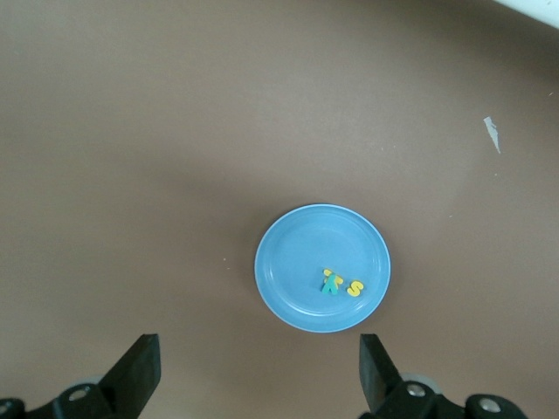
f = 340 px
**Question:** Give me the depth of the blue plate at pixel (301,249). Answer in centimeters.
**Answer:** 51.3 cm, roughly.

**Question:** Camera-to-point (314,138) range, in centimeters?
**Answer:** Maybe 48.9 cm.

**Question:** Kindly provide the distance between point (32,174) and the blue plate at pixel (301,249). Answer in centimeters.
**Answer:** They're about 43.7 cm apart.

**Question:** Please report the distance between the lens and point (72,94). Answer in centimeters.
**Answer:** That's 50.1 cm.

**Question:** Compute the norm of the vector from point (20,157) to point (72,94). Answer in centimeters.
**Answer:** It comes to 13.2 cm.

